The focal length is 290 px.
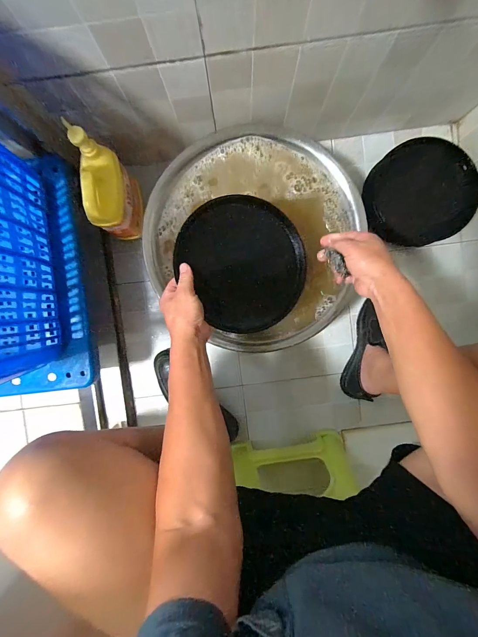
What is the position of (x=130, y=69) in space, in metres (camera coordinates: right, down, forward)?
(-0.172, -0.396, 0.465)

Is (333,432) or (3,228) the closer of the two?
(3,228)

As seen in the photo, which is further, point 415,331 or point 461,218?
point 461,218

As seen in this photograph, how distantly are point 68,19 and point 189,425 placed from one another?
1.878 feet

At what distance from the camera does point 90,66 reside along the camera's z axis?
46.3 centimetres

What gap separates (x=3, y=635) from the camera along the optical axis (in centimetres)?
36.3

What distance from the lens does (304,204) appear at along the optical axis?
2.028 ft

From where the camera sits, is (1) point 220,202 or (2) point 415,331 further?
(1) point 220,202

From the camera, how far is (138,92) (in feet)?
1.681

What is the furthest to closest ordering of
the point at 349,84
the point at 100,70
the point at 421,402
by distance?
the point at 349,84 → the point at 100,70 → the point at 421,402

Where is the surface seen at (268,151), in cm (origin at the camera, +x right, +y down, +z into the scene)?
(6.2, -34.7, 60.6)

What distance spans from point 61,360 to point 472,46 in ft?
3.103

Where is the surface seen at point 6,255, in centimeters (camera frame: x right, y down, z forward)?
(-34.8, -9.5, 43.6)

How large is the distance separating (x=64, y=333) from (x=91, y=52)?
471 mm

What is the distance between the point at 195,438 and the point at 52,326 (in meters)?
0.398

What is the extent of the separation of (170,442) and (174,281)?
24.4 cm

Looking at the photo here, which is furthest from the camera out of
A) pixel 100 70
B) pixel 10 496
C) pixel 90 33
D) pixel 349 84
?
pixel 349 84

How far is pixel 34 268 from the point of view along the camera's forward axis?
0.492 m

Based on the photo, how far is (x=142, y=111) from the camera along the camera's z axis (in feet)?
1.832

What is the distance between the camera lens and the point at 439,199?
0.669 meters

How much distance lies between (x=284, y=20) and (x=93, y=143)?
0.370 m

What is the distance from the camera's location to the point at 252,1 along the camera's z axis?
16.06 inches

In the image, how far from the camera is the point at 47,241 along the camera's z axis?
21.58 inches
